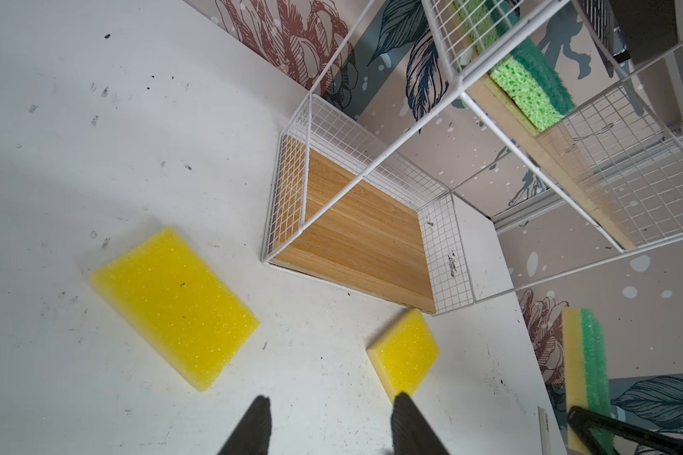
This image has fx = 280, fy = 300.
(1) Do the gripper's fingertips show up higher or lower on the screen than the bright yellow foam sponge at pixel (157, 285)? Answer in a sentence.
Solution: The gripper's fingertips are lower in the picture.
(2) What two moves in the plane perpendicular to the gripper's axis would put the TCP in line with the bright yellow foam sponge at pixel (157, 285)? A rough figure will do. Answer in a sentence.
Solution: To center the bright yellow foam sponge at pixel (157, 285) on the tool axis, the gripper moves 13cm left and 4cm down.
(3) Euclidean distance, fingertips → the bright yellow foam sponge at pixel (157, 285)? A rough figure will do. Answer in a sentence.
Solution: The distance from the fingertips to the bright yellow foam sponge at pixel (157, 285) is 19cm.
